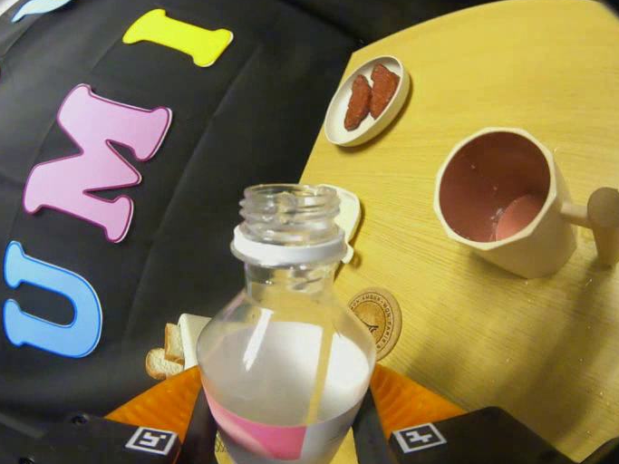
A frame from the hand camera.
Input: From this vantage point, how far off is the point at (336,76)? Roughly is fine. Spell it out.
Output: seventy-six centimetres
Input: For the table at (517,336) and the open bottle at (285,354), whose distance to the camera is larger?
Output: the table
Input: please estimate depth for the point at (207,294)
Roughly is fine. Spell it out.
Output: sixty-five centimetres
